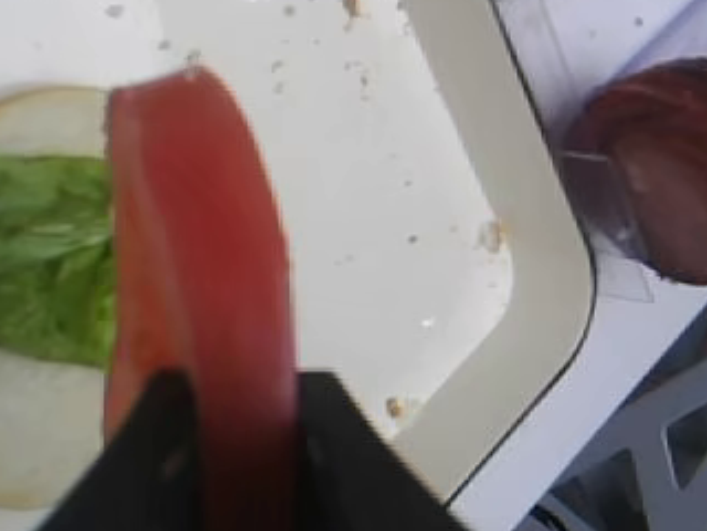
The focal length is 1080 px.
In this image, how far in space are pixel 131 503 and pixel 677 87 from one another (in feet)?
0.876

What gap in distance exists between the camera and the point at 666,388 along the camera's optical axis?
0.544 m

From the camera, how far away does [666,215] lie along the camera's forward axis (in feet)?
1.070

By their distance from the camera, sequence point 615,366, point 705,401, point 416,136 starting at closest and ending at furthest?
point 416,136 → point 615,366 → point 705,401

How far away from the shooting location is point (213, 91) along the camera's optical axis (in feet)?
0.357

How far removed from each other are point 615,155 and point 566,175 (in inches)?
0.58

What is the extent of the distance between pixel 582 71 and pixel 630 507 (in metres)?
0.290

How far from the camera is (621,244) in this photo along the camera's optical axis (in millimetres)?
347

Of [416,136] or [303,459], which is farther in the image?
[416,136]

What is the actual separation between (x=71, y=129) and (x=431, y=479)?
156 mm

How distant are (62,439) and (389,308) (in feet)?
0.373

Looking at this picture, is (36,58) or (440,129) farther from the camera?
(440,129)

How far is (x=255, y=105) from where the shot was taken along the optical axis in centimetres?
28.0

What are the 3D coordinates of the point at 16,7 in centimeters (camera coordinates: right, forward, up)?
(-7.5, 23.4, 5.8)

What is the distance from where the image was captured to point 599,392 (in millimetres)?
399

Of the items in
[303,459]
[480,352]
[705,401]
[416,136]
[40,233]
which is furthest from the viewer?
[705,401]

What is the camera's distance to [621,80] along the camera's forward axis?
0.327 m

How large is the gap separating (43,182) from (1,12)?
43mm

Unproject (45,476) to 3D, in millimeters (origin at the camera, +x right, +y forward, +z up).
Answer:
(-71, 246, -48)

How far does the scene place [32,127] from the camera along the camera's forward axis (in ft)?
0.748

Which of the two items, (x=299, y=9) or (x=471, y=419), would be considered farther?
(x=471, y=419)

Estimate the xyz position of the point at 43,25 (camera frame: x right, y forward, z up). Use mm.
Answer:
(-71, 239, 55)

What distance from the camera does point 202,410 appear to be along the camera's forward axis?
0.102 metres
